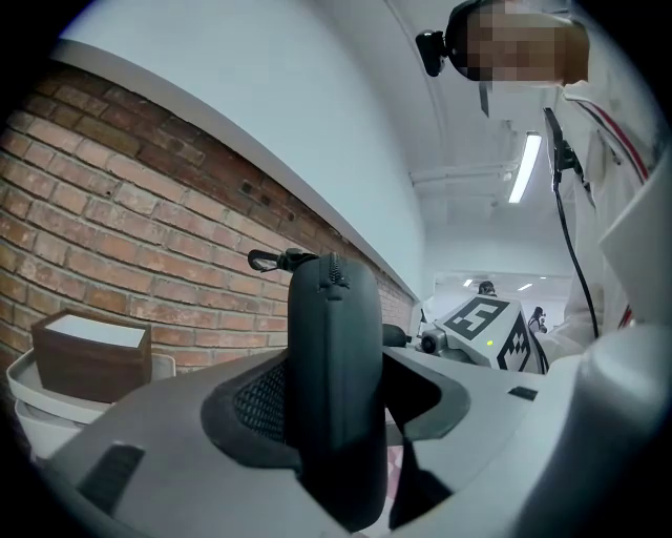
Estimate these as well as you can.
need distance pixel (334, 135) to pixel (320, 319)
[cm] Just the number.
74.6
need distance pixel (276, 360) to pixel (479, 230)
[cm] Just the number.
376.0
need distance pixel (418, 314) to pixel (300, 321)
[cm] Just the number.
305.8
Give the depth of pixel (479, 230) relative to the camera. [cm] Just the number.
239.5
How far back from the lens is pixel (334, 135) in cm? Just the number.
53.5
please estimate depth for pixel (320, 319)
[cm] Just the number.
8.4
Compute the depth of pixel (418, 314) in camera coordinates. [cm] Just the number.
262.9
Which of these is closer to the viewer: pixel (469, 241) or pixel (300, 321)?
pixel (300, 321)
